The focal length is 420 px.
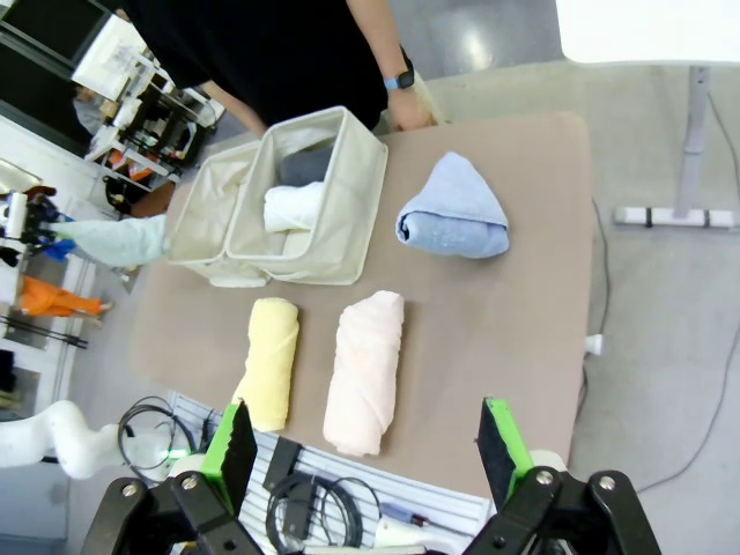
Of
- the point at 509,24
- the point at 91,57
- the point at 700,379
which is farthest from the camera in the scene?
the point at 91,57

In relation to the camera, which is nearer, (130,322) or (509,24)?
(509,24)

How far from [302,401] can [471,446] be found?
31.0cm

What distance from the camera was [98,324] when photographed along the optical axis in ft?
11.390

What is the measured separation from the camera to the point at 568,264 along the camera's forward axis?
1.755ft

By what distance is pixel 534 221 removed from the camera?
1.900 ft

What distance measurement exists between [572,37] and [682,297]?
97.2cm

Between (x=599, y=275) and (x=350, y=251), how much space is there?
1049 mm

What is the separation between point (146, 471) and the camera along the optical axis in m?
0.931

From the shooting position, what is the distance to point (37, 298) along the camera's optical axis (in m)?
2.784

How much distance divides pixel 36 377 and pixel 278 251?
4.419m

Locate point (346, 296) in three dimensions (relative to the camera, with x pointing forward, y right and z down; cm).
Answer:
(72.3, -4.3, 1.9)

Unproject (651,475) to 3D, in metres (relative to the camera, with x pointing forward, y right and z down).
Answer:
(1.029, 0.892, 0.606)

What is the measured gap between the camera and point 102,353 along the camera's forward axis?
129.54 inches

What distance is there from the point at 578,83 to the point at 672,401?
1.361 meters

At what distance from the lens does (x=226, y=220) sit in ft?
3.206

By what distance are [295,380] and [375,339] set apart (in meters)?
0.221

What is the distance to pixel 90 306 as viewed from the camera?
3323mm

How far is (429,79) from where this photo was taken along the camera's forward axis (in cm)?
208.3

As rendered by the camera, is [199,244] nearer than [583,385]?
Yes

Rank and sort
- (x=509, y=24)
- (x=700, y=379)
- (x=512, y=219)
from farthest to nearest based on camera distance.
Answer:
(x=509, y=24) > (x=700, y=379) > (x=512, y=219)

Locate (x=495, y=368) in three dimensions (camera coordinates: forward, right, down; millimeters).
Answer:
(550, 169, 113)

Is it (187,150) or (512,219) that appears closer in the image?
(512,219)
